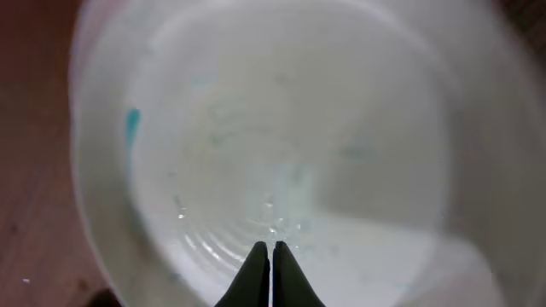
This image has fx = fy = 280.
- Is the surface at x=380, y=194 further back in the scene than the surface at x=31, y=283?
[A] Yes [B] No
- [B] No
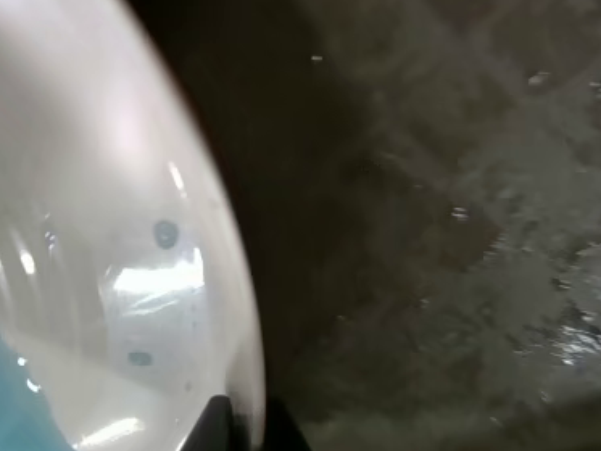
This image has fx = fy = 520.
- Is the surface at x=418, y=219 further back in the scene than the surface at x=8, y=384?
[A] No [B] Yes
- [A] No
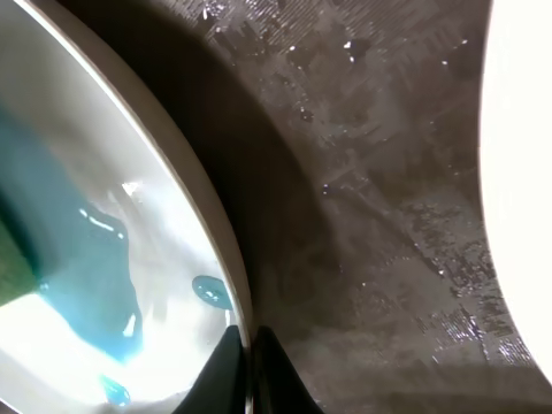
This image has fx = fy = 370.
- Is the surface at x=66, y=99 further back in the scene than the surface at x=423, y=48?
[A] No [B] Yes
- [B] Yes
